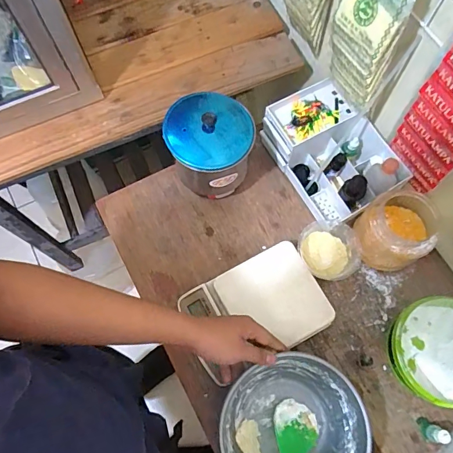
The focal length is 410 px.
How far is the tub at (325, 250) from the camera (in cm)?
69.2
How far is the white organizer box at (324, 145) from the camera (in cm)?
72.5
